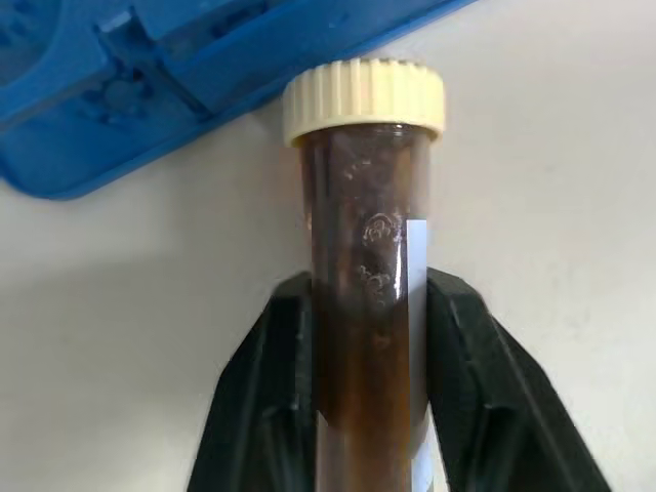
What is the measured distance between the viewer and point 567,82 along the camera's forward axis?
0.11m

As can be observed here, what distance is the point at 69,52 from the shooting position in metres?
0.07

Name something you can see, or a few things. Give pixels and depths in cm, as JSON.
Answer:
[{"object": "dark maroon tube", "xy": [366, 298], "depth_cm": 7.7}]

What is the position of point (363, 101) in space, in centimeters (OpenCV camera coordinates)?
(0.6, -2.6, 7.3)

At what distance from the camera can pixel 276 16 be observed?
8.0 cm

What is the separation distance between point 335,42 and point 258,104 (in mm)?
25

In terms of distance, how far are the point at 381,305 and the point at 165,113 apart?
73 mm

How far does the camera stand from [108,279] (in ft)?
0.36

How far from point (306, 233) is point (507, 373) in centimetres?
4.6

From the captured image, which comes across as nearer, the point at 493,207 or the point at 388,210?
the point at 388,210

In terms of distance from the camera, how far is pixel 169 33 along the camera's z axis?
0.07 metres

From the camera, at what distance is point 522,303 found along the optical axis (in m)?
0.11

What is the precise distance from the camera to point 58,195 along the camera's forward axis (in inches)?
4.21

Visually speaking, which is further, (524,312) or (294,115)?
(524,312)

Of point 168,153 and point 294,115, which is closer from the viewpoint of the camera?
point 294,115

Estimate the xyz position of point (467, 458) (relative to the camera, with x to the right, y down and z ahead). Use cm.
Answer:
(2.2, 3.4, 6.4)

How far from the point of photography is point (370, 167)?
76 millimetres

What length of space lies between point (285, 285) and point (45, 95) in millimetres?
55
